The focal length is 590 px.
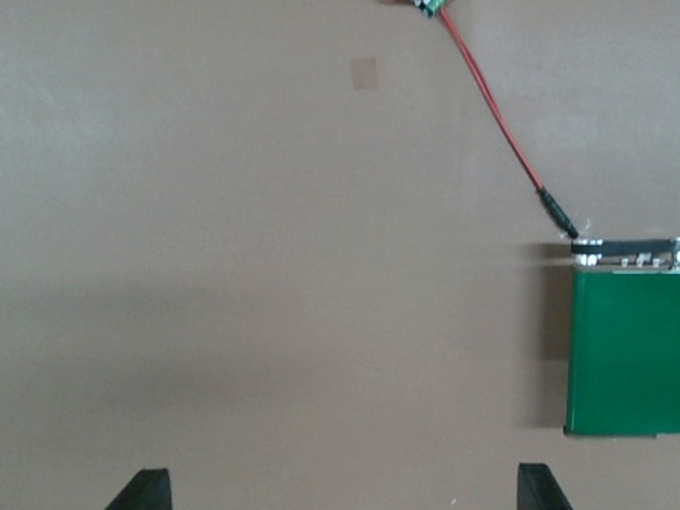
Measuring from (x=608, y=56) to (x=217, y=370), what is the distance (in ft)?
1.589

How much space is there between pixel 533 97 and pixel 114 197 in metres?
0.410

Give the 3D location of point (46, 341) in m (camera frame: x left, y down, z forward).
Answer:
(0.286, 0.085, 0.595)

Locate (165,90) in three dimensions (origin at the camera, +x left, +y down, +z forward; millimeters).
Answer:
(161, -154, 560)

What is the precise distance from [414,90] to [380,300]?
0.669ft

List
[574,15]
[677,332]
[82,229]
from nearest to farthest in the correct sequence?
[677,332] < [574,15] < [82,229]

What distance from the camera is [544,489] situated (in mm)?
129

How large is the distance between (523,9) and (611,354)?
32.7 centimetres

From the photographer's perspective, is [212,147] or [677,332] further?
[212,147]

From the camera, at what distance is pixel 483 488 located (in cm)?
59.5

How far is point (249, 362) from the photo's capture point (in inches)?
23.20

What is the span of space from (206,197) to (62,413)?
26.2 centimetres

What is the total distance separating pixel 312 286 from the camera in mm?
577

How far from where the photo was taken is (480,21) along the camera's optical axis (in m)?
0.538

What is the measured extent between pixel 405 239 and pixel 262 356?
18.2 centimetres

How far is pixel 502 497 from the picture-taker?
595 mm

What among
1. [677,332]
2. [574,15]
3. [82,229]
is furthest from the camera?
[82,229]

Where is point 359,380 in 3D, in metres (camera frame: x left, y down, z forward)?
(-0.021, 0.126, 0.586)

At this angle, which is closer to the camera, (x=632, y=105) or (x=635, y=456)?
(x=632, y=105)

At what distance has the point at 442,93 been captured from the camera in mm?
548

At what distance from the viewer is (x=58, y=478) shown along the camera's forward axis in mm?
611

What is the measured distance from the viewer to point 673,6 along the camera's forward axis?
0.528m

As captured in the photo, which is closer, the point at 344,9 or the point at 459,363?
the point at 344,9
